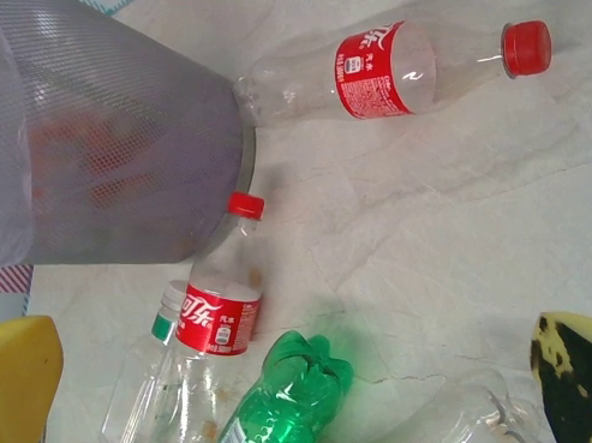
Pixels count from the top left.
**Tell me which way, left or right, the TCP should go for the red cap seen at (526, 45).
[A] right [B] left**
A

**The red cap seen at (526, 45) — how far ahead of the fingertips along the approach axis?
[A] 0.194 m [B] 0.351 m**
A

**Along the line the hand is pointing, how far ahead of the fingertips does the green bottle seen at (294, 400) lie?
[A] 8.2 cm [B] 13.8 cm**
B

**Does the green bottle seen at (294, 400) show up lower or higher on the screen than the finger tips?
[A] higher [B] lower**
B

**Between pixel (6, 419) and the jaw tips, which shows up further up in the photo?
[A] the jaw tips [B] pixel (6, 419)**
A

